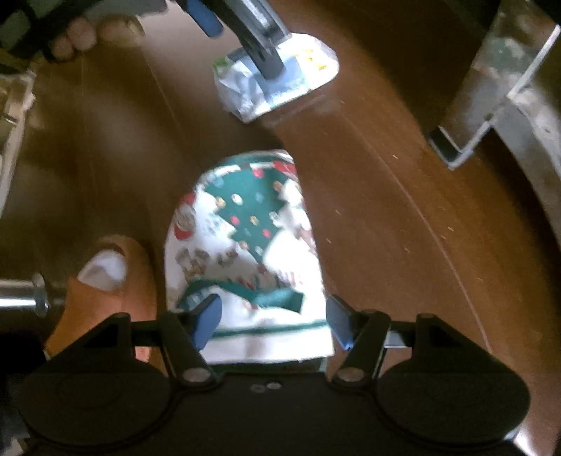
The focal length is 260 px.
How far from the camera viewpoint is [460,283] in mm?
177

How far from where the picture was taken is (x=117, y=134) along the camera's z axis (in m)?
0.276

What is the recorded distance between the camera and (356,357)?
0.207ft

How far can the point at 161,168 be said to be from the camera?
0.817 ft

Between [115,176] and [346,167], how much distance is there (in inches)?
10.27

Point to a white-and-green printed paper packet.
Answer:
[245, 252]

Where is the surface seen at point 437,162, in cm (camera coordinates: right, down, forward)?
(14.2, -6.6, 19.1)

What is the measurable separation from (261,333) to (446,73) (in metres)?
0.312

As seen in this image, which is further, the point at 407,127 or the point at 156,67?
the point at 156,67

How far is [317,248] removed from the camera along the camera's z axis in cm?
20.7

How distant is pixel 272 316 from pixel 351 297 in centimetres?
6.6

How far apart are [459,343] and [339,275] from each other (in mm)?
140

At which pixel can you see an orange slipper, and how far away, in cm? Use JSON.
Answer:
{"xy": [105, 281], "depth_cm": 19.8}

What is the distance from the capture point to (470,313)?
17.2 cm

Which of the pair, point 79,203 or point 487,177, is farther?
point 79,203

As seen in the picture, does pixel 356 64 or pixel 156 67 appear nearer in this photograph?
pixel 356 64

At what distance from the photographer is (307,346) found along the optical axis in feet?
0.581

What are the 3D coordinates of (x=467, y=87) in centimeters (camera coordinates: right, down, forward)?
(13.5, -10.6, 12.3)

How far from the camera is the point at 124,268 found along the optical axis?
207 millimetres
